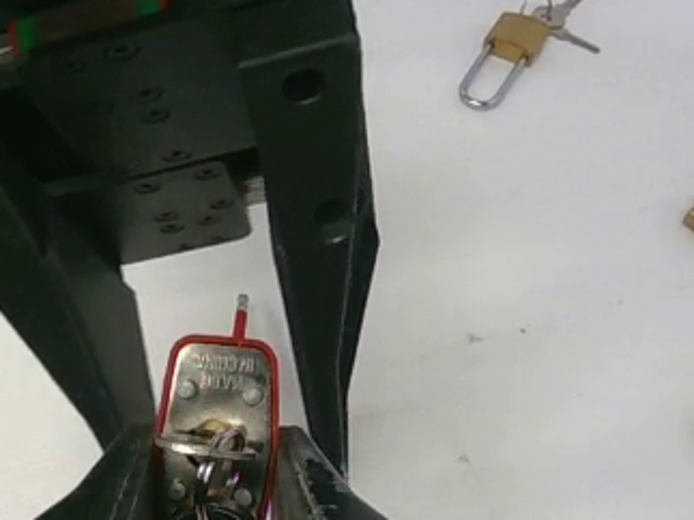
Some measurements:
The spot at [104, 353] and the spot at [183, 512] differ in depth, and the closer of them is the spot at [183, 512].
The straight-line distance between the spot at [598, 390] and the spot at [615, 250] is 8.2 cm.
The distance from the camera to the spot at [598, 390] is 39.2 cm.
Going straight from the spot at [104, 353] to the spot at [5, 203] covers 4.6 cm.
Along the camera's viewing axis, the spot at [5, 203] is 15.6 cm out.
